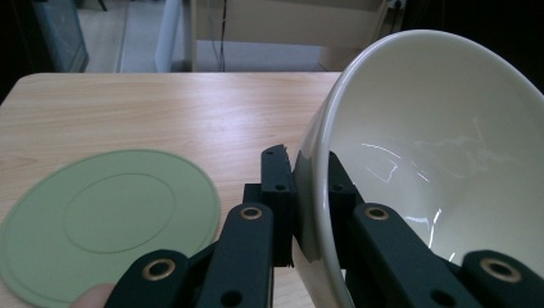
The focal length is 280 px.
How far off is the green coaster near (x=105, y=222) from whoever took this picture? 8.6 inches
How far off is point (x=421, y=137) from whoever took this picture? 6.1 inches
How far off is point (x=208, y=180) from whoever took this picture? 10.8 inches
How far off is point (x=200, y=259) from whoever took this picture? 2.6 inches
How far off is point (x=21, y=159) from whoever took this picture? 10.2 inches
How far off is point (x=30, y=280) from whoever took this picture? 7.0 inches
